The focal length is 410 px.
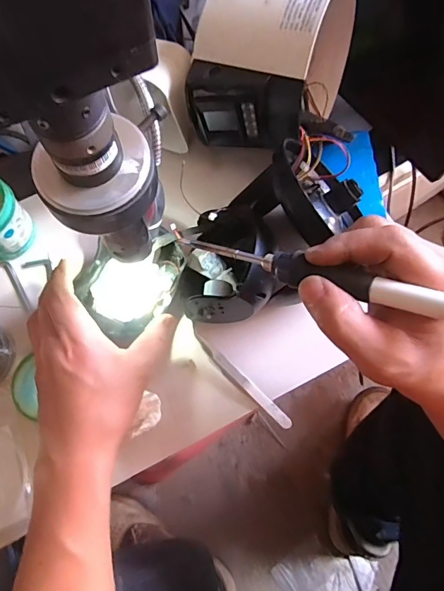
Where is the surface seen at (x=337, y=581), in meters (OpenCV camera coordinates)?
(0.194, 0.485, 0.722)

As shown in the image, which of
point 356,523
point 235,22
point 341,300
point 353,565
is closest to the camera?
point 341,300

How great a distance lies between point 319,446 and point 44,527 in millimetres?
606

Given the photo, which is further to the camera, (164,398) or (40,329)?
(164,398)

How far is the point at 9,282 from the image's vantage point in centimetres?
40.6

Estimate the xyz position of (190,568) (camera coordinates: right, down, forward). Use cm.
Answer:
(-4.4, 37.8, 57.8)

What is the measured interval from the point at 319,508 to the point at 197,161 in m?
0.650

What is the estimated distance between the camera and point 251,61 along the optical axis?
1.088ft

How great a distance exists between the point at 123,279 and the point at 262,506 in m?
0.571

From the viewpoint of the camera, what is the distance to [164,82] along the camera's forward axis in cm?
36.3

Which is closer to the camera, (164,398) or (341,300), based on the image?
(341,300)

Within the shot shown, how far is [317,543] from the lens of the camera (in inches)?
29.28

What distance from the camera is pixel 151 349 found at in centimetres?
32.3

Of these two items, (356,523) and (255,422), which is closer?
(356,523)

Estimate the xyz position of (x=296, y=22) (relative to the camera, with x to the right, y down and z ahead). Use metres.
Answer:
(0.056, -0.208, 0.312)

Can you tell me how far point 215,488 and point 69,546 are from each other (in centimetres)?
54.1

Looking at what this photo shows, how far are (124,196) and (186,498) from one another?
2.332 ft

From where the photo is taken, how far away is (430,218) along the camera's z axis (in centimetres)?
92.5

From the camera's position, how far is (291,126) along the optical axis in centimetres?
35.6

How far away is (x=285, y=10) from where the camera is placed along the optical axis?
0.315 m

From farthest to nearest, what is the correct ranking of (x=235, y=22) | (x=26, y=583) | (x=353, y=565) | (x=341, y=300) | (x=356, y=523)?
(x=353, y=565), (x=356, y=523), (x=235, y=22), (x=26, y=583), (x=341, y=300)

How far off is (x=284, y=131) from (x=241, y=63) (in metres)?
0.066

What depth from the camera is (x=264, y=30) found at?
323 millimetres
